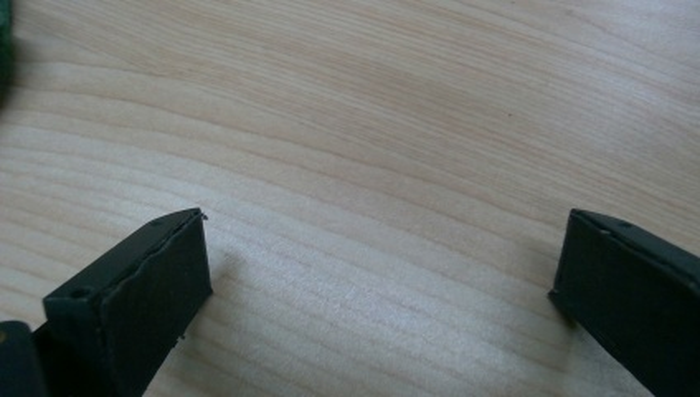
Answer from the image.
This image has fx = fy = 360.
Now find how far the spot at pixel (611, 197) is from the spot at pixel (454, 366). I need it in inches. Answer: 2.8
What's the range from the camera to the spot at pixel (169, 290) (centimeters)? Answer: 6.8
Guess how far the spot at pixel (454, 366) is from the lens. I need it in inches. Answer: 3.4
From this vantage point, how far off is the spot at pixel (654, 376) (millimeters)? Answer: 62
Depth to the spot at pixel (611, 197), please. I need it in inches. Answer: 4.2
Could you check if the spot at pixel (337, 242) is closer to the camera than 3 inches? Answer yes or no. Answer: No.
